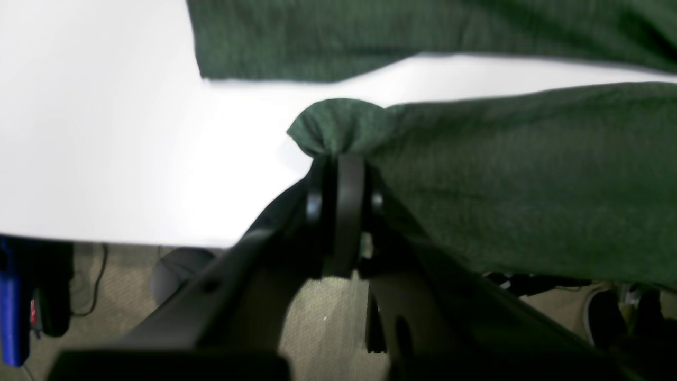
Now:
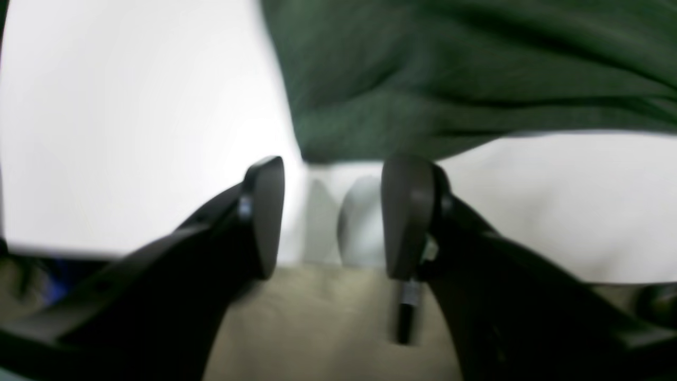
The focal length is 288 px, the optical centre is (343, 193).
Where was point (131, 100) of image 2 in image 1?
[97, 62]
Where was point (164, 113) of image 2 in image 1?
[135, 79]
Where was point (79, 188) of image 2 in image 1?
[27, 157]
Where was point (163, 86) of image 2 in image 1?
[135, 49]
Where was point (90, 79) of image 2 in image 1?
[51, 36]
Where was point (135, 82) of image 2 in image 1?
[103, 43]
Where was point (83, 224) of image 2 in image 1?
[29, 198]
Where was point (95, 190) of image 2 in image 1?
[47, 160]
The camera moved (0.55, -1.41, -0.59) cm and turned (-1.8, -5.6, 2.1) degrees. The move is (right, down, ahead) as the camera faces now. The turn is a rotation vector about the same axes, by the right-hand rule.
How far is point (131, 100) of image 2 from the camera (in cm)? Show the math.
Match in image 1: (97, 62)
Lens distortion: small
Without the rotation = (97, 62) rotated by (1.8, 5.6, -2.1) degrees = (135, 69)
Parallax in y = 69 - 100 = -31 px
Pixels from centre = 69 - 193 = -124 px
Depth = (focal length × move down - pixels from centre × move ahead) / parallax = (288 × (-1.41) - (-124) × (-0.59)) / (-31) = (-406.08 - 73.16) / (-31) = -479.24 / (-31) = 15.5 cm
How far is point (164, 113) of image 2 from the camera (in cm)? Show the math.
Match in image 1: (135, 79)
Lens distortion: small
Without the rotation = (135, 79) rotated by (1.8, 5.6, -2.1) degrees = (169, 83)
Parallax in y = 83 - 113 = -30 px
Pixels from centre = 83 - 193 = -110 px
Depth = (focal length × move down - pixels from centre × move ahead) / parallax = (288 × (-1.41) - (-110) × (-0.59)) / (-30) = (-406.08 - 64.9) / (-30) = -470.98 / (-30) = 15.7 cm
